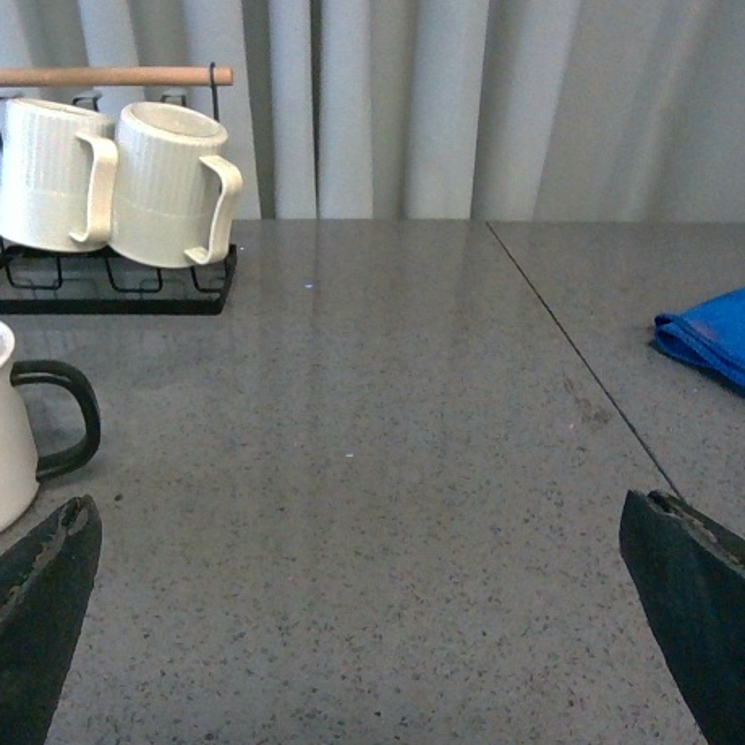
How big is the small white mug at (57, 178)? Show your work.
Real size ≈ 10.0 cm
Edge pixels: (52, 249), (63, 106)
Size in pixels = √((63 − 52)² + (249 − 106)²) = 143 px
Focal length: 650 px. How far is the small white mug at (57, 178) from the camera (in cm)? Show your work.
Depth = focal length × real size / size in pixels = 650 × 10.0 / 143 = 45.5 cm
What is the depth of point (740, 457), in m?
0.358
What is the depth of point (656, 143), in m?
0.718
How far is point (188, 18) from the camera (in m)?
0.645
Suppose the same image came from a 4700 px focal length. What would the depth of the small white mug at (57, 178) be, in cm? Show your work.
Depth = focal length × real size / size in pixels = 4700 × 10.0 / 143 = 328.7 cm
